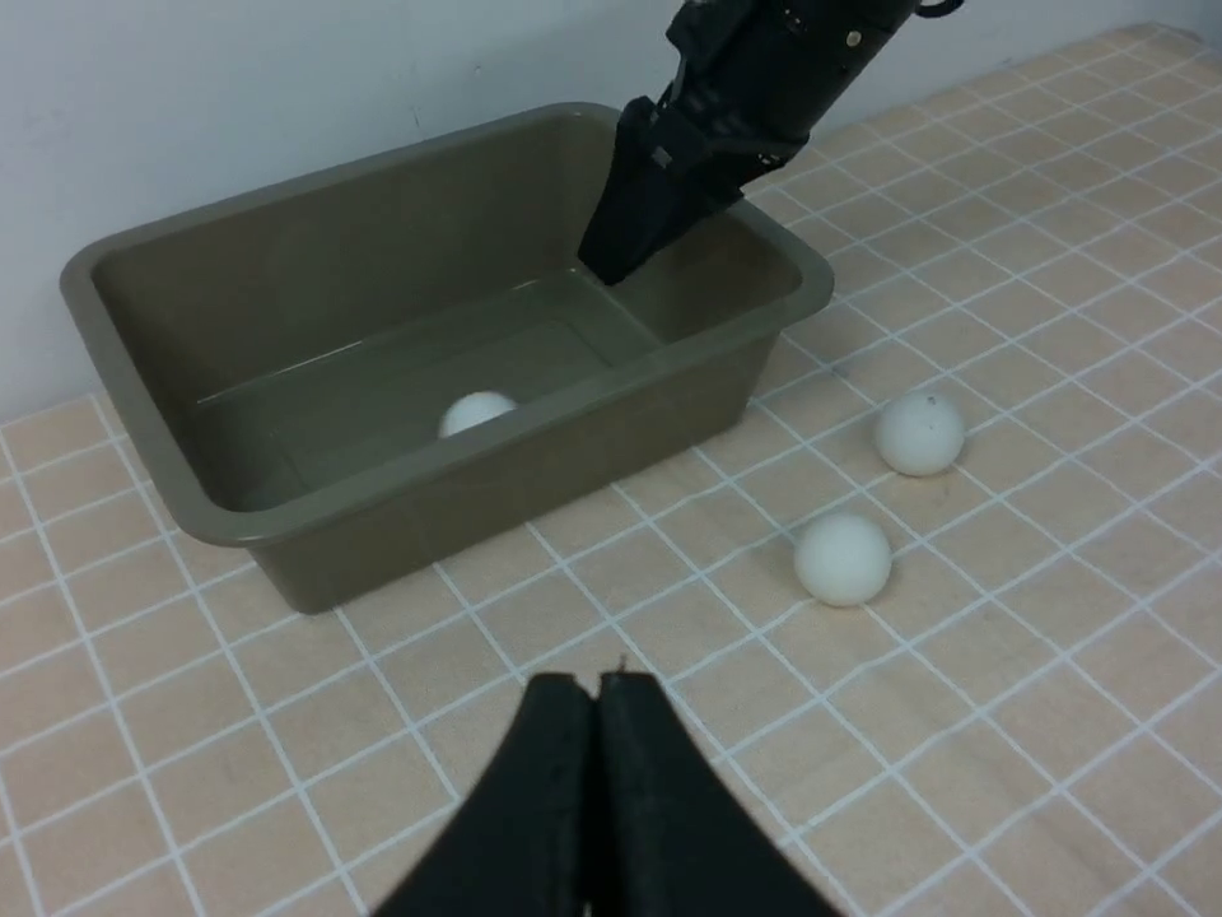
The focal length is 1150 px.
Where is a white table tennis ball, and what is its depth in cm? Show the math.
Pixel: (844, 552)
Opposite edges: (794, 559), (890, 559)
Size in the image = 890 − 794 = 96 px
Actual size ≈ 4.0 cm
Depth = focal length × actual size ÷ size in the image = 1150 × 4.0 ÷ 96 = 47.9 cm
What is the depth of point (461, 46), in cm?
60.7
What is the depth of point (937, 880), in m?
0.413
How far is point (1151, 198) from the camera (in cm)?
76.5
